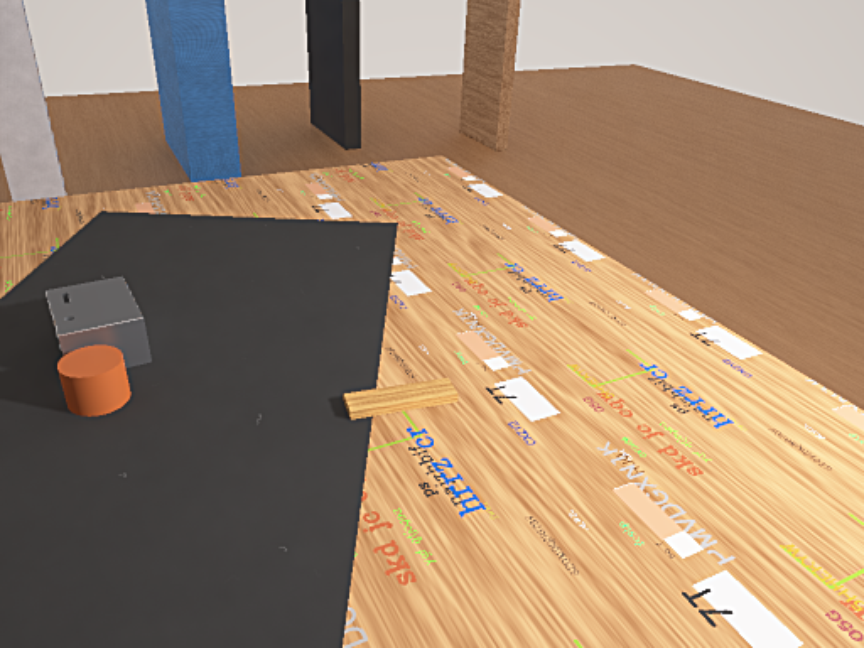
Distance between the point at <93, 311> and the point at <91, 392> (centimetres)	8
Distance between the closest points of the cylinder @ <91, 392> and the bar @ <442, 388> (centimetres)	15
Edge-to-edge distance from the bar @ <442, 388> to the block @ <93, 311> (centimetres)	15
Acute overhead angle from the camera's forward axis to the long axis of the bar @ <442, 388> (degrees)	70
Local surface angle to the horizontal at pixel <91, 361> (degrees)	0
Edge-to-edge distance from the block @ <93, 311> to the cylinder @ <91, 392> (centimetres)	1
